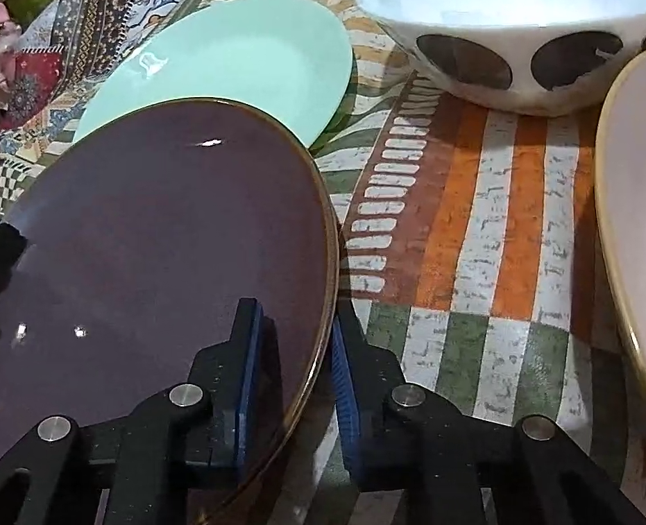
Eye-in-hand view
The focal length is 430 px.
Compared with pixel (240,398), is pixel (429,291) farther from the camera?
Yes.

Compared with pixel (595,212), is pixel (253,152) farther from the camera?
Yes.

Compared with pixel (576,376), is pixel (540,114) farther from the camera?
Yes.

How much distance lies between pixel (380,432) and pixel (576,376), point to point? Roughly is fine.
They're about 62 millimetres apart.

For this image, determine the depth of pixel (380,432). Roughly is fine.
Looks like 76 millimetres.

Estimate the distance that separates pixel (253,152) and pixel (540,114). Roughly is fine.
The distance is about 110 millimetres.

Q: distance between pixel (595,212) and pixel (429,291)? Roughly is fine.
About 60 millimetres, straight-line.

